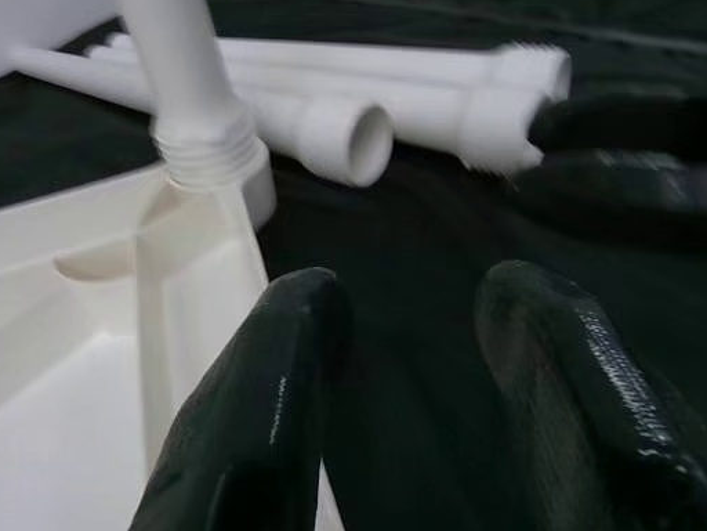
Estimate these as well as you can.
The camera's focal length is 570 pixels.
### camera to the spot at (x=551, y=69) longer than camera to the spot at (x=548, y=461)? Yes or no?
yes

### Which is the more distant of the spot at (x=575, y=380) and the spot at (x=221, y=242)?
the spot at (x=221, y=242)

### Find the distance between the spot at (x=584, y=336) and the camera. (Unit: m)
0.067 metres

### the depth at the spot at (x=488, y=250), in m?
0.263 metres

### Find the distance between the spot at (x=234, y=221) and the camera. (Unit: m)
0.265 metres

